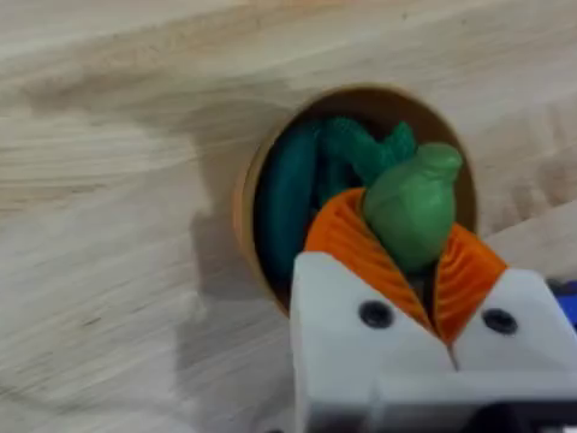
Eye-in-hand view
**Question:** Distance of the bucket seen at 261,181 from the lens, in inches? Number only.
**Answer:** 9.6

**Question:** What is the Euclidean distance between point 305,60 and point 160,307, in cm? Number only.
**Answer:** 21.4

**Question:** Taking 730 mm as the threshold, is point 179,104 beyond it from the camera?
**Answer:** no

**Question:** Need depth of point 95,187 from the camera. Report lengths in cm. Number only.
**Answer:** 29.2

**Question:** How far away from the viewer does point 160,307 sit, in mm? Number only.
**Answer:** 299

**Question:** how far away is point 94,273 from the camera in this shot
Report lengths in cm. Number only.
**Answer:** 28.8

